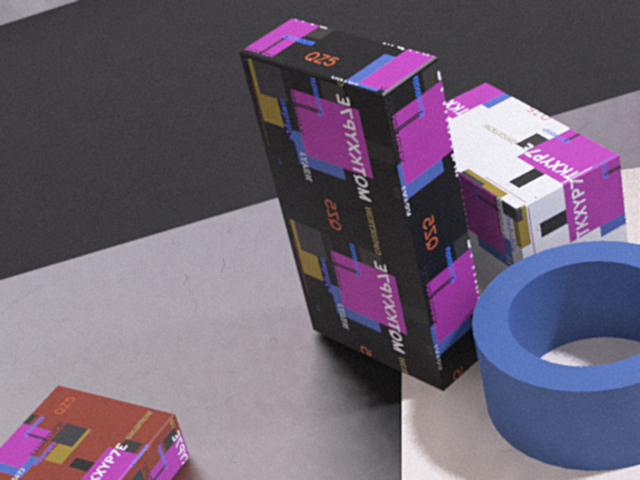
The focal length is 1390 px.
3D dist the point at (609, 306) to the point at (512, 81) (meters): 1.87
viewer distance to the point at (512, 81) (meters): 2.51
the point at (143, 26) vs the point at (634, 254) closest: point at (634, 254)
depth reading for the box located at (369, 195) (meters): 0.64
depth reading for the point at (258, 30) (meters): 2.90
